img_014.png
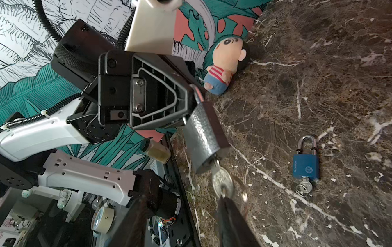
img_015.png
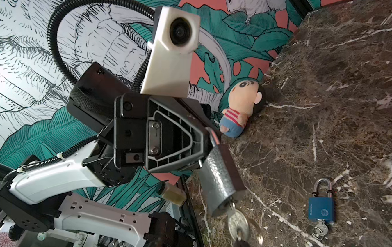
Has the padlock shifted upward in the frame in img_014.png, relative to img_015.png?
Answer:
yes
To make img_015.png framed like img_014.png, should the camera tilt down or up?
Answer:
down
